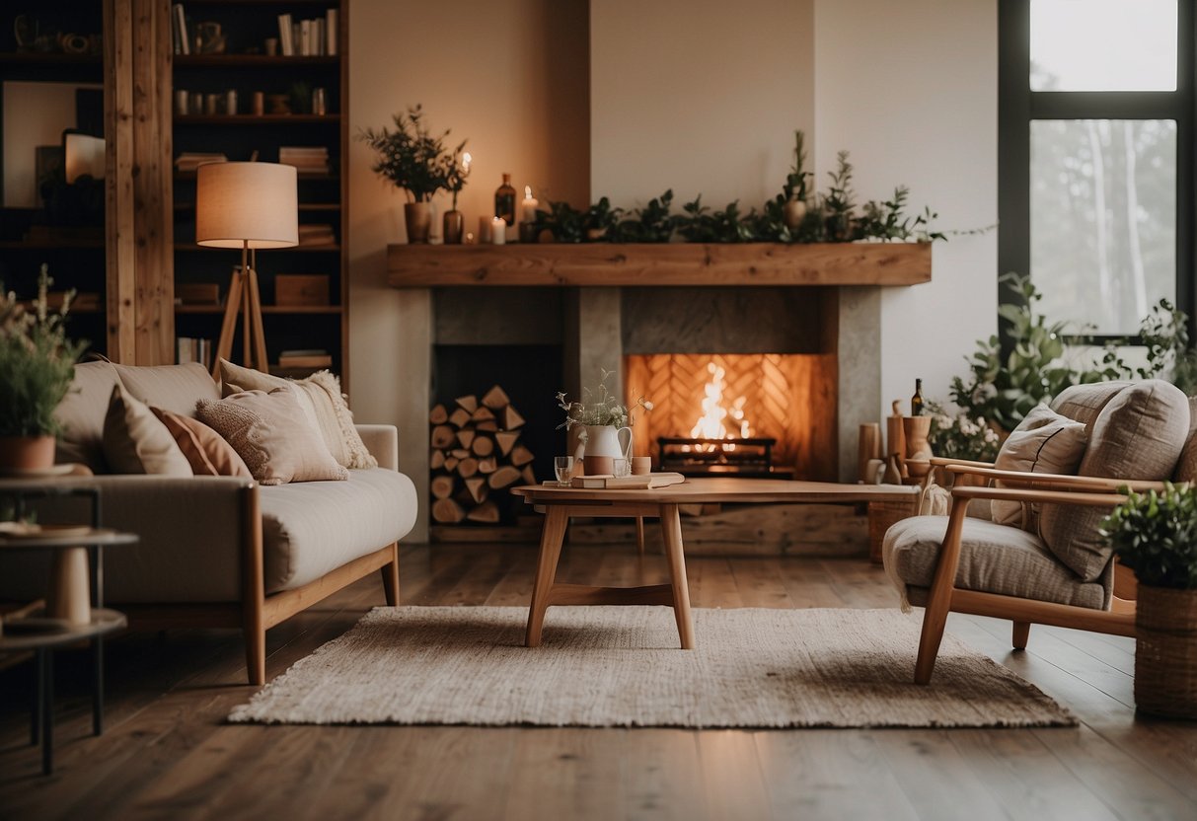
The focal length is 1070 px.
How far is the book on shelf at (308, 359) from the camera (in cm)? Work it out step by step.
Edge pixels: (278, 359), (332, 359)
Real size ≈ 28.8 cm
Apparent size = 332 - 278 = 54 px
Distance = focal length × real size / apparent size = 1070 × 28.8 / 54 = 570.7 cm
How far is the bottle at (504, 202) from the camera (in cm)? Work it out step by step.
Edge pixels: (508, 173), (506, 226)
Real size ≈ 27.8 cm
Apparent size = √((508 - 506)² + (226 - 173)²) = 53 px
Distance = focal length × real size / apparent size = 1070 × 27.8 / 53 = 561.2 cm
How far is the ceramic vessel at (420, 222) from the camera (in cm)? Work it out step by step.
Edge pixels: (418, 201), (418, 243)
Real size ≈ 21.8 cm
Apparent size = 243 - 201 = 42 px
Distance = focal length × real size / apparent size = 1070 × 21.8 / 42 = 555.4 cm
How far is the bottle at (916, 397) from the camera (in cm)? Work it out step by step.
Edge pixels: (917, 378), (917, 416)
Real size ≈ 19.5 cm
Apparent size = 416 - 378 = 38 px
Distance = focal length × real size / apparent size = 1070 × 19.5 / 38 = 549.1 cm
